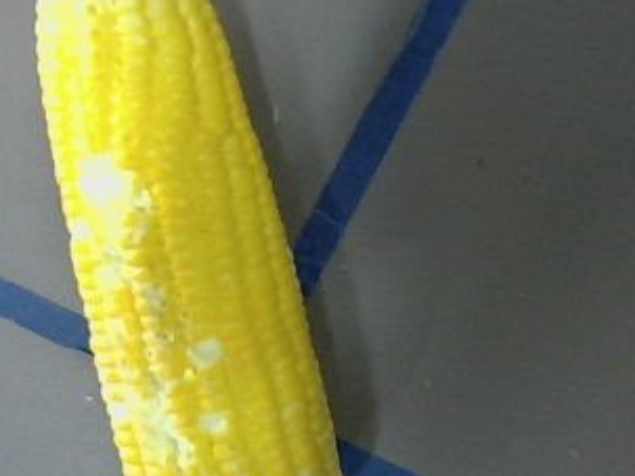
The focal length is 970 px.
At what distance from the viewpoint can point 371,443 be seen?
0.274 metres

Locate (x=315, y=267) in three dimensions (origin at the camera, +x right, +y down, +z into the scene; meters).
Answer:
(0.000, 0.008, 0.261)

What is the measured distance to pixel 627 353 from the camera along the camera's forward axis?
0.265 m

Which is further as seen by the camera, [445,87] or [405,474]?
[405,474]

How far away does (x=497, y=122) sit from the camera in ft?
0.819

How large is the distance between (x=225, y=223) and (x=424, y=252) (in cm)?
6.5

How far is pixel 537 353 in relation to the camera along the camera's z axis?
0.266 meters

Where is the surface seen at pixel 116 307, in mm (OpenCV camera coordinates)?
(-45, 15, 220)

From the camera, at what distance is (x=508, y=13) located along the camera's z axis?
242 millimetres

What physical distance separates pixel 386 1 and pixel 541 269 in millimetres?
82

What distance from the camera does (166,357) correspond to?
21.9cm

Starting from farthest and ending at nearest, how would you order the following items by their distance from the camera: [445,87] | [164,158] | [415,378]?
[415,378], [445,87], [164,158]

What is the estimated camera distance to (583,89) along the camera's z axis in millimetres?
247

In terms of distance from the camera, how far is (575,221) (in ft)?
0.839

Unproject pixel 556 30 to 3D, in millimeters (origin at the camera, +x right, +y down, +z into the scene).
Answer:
(61, -53, 243)

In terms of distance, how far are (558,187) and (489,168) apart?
0.063ft

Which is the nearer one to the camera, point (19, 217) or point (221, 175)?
point (221, 175)

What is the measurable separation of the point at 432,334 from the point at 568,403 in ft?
0.143

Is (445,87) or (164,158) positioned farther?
(445,87)

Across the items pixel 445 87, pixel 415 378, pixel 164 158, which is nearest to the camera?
pixel 164 158

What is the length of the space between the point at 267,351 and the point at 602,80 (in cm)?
11.0

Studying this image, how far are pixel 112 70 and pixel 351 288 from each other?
9.0cm

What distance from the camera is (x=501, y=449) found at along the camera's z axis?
0.273 metres
